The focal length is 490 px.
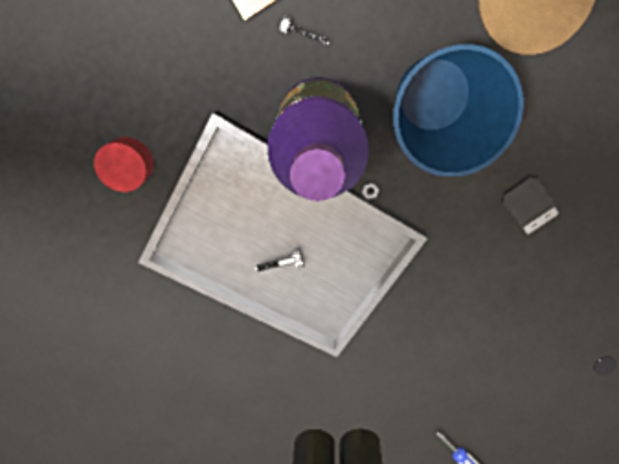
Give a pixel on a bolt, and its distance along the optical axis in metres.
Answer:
[303,32], 0.389 metres

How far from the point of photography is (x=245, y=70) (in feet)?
1.345

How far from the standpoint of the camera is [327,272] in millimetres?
482

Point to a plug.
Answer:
(529, 204)

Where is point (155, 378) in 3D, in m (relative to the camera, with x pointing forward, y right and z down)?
(0.545, -0.168, 0.162)

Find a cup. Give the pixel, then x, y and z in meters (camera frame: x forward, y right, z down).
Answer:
(458,110), at (0.414, 0.127, -0.102)

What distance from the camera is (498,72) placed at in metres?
0.340

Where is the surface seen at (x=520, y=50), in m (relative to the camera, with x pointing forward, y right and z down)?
(0.393, 0.171, -0.146)

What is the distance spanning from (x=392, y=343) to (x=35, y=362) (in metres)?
0.381

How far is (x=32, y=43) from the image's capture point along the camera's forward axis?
1.335ft

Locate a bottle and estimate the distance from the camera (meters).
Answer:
[316, 134], 0.291 meters

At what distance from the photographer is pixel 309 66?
40.7cm

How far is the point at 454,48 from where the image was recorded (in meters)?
0.320

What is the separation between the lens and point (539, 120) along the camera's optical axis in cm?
41.9

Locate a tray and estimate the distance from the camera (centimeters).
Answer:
(269,222), 46.2 centimeters

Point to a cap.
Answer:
(123, 164)

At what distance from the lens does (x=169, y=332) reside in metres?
0.519
